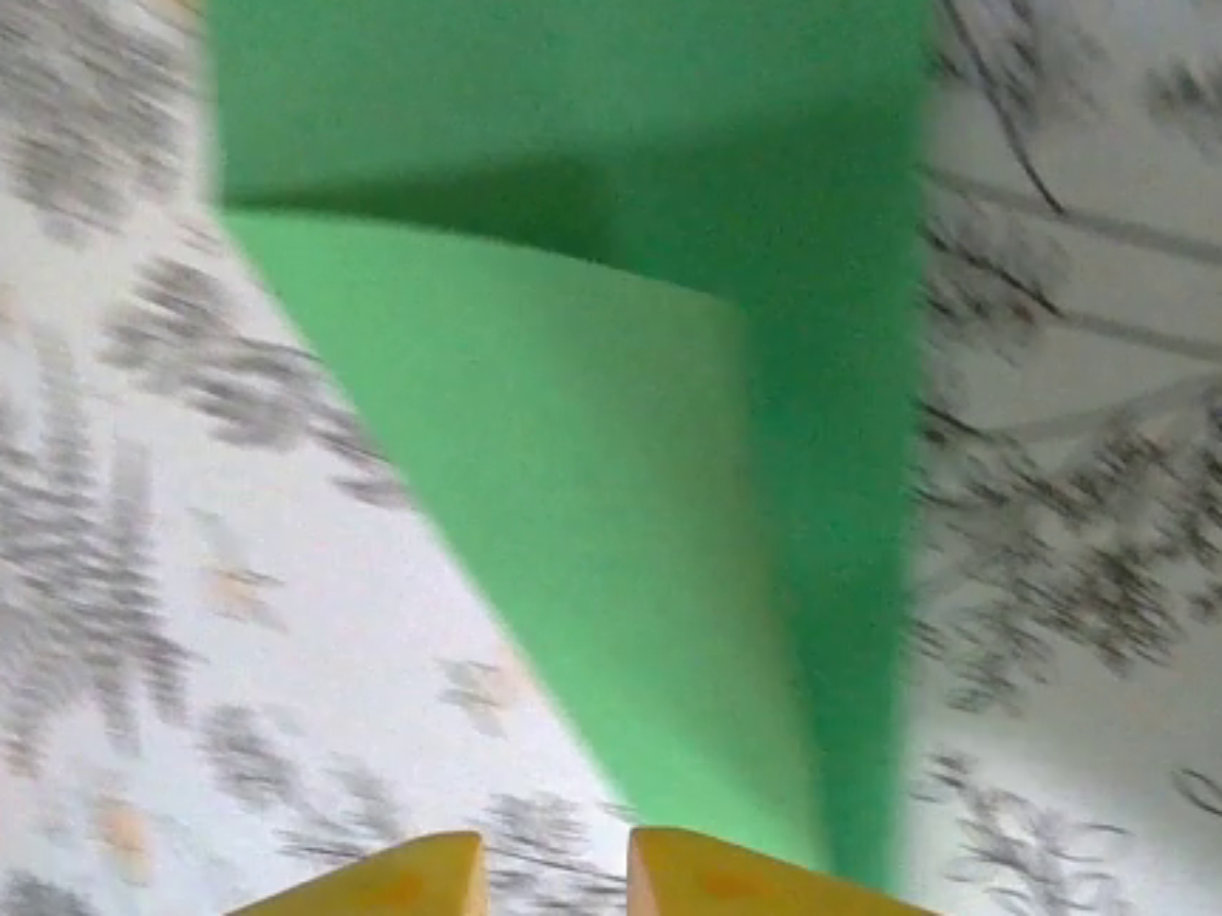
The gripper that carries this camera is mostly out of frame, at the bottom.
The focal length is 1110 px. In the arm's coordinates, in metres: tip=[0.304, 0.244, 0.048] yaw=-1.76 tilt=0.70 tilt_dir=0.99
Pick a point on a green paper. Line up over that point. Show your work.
Green paper: pixel (551, 398)
Spot straight below the gripper: (747, 740)
Offset right in the picture: about -0.024 m
Offset up in the picture: about 0.036 m
Picture right, in the arm's axes = (cos(yaw), sin(yaw)) = (cos(-1.76), sin(-1.76)) = (-0.188, -0.982)
Picture up, in the arm's axes = (-sin(yaw), cos(yaw)) = (0.982, -0.188)
Move = offset right * picture right + offset up * picture up = -0.024 * (-0.188, -0.982) + 0.036 * (0.982, -0.188) = (0.040, 0.017) m
New position = tip + move = (0.304, 0.244) + (0.040, 0.017) = (0.344, 0.261) m
Distance to move = sqrt(0.040^2 + 0.017^2) = 0.043 m
Lined up to begin with (within 0.02 m)? 0.043 >= 0.02, so no
